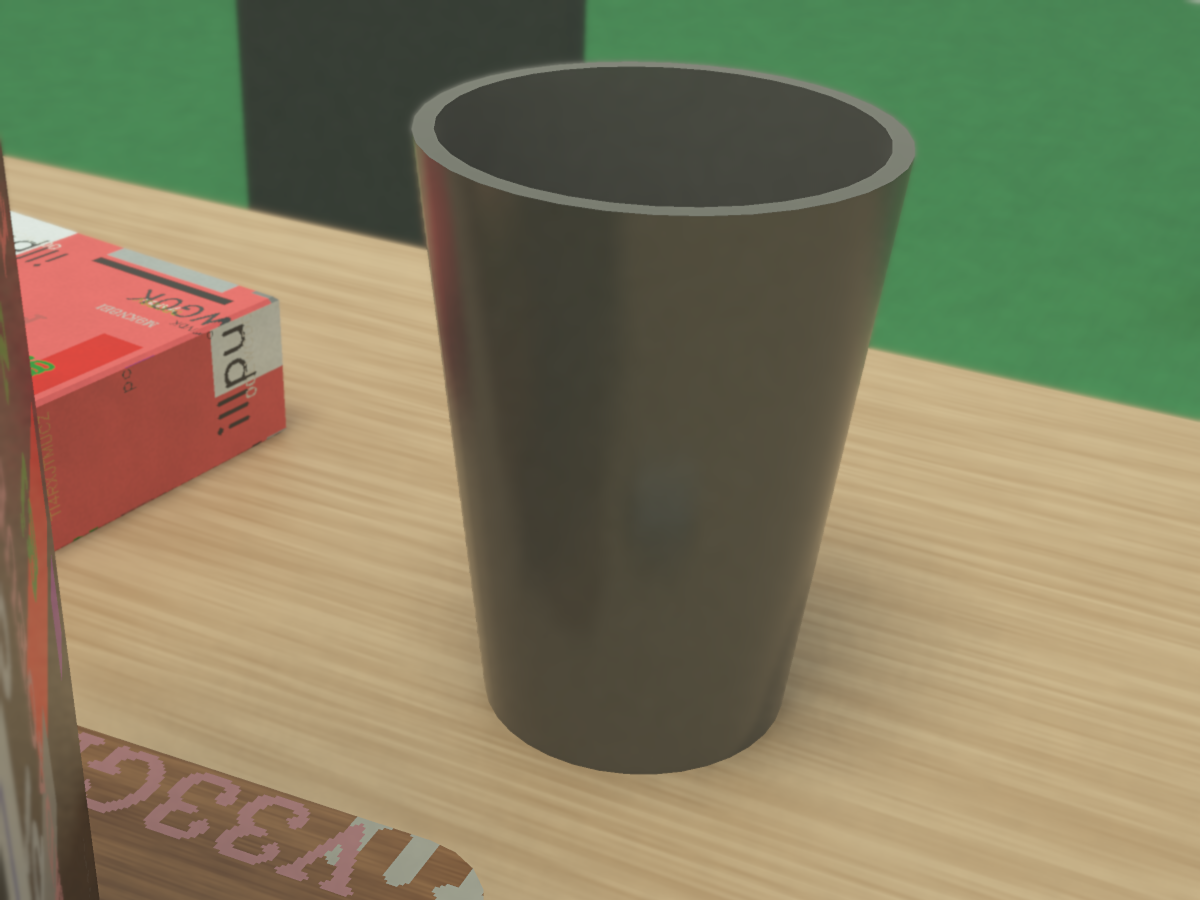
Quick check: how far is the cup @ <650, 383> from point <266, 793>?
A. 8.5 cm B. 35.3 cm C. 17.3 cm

A

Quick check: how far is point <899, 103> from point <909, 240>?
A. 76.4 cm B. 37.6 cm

A

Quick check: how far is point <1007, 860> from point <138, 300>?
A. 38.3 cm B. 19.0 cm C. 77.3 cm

B

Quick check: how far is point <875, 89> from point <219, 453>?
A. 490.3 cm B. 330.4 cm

B

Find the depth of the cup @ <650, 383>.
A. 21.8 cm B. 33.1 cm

A

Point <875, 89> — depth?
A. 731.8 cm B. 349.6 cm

B

